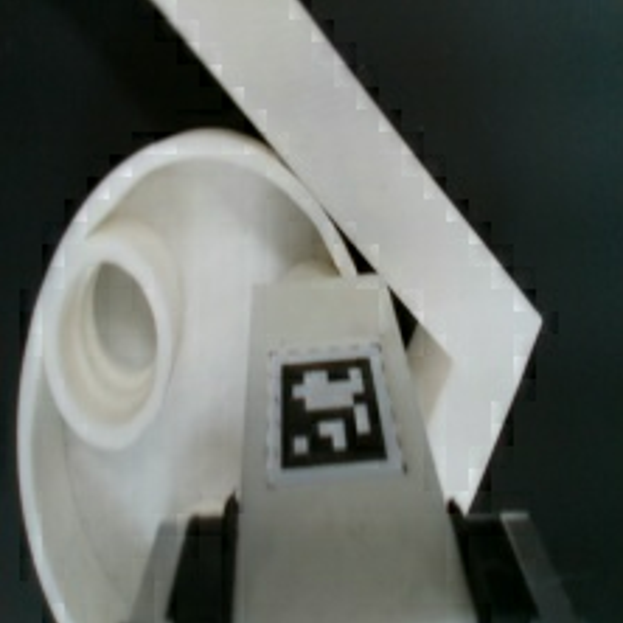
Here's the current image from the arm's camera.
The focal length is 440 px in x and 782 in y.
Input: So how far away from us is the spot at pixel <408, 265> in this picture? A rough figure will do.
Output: ~13 cm
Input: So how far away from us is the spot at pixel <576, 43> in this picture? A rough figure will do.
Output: ~15 cm
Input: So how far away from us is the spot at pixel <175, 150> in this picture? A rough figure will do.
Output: ~12 cm
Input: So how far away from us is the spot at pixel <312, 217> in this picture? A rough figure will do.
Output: ~12 cm
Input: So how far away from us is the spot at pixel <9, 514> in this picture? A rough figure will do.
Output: ~15 cm
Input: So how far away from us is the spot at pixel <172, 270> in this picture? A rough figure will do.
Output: ~13 cm
